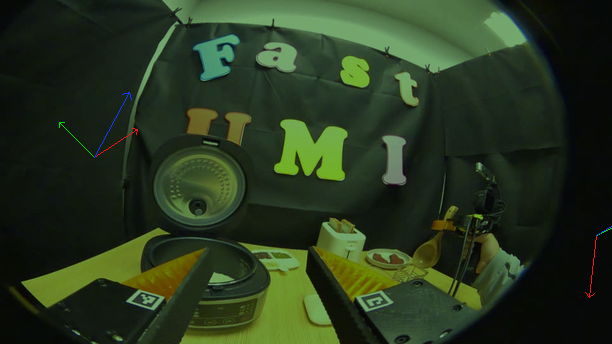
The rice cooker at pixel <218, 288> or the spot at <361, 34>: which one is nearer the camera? The rice cooker at pixel <218, 288>
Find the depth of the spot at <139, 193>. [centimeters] 71.1 cm
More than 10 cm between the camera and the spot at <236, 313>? Yes
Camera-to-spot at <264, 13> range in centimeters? 91.8 cm
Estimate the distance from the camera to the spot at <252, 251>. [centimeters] 66.4 cm
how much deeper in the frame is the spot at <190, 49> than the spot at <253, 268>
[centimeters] 49.2 cm
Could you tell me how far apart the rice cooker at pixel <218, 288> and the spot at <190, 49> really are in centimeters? 123.5 cm
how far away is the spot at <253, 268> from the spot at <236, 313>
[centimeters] 10.1 cm
